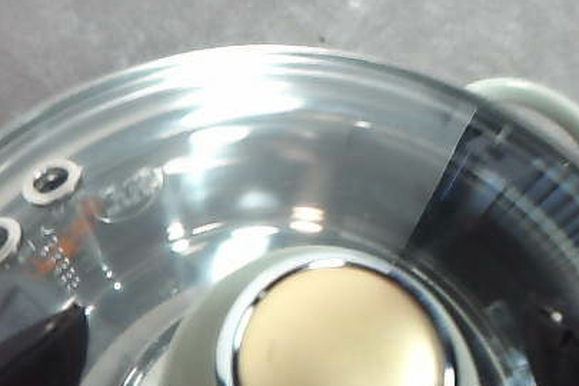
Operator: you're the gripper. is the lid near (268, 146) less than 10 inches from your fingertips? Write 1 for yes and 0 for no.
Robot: 1
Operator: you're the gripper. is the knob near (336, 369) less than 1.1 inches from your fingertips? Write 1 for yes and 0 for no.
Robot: 1
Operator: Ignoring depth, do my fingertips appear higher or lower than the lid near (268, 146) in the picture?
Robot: lower
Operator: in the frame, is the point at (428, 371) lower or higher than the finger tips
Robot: lower
